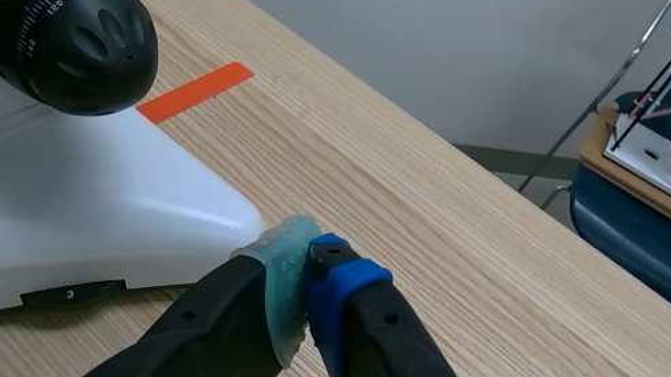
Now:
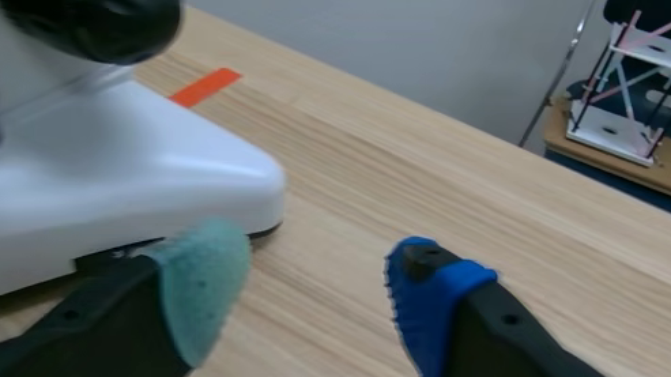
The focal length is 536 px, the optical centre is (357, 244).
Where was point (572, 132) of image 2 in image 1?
[610, 150]
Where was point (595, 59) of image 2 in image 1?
[654, 73]
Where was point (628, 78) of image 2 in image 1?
out of view
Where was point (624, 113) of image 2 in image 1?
out of view
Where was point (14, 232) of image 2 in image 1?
out of view
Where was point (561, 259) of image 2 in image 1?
[546, 349]
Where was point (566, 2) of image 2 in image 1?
[638, 3]
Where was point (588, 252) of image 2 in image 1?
[577, 345]
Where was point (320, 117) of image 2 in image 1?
[327, 138]
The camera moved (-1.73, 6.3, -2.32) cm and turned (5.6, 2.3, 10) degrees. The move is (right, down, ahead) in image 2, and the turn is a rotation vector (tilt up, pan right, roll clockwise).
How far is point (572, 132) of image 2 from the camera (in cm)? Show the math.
In image 1: (610, 150)
Lens distortion: small
With the camera's turn undone = (610, 150) rotated by (-5.6, -2.3, -10) degrees = (566, 165)
Shift in y = 165 - 132 = 33 px
Pixels from centre = 165 - 244 = -79 px
Depth = (focal length * move down - pixels from centre * move ahead) / shift = (536 * 6.3 - (-79) * (-2.32)) / 33 = (3376.8 - 183.28) / 33 = 3193.52 / 33 = 96.8 cm
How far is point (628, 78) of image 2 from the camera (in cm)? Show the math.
In image 1: out of view, so can't triangulate
Estimated depth: about 101.6 cm
